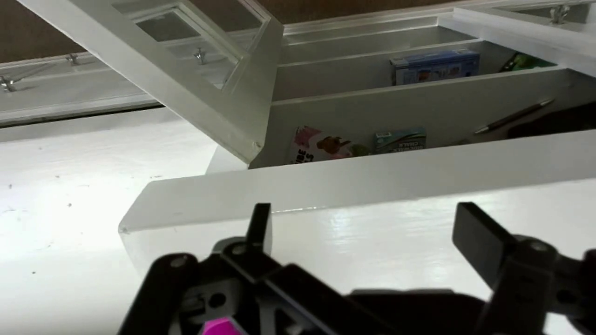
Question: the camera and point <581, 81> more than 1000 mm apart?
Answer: no

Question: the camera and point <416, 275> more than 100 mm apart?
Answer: yes

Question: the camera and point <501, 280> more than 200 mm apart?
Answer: no

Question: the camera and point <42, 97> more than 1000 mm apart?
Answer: no

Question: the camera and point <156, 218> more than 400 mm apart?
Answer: no

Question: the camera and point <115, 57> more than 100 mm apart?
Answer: yes

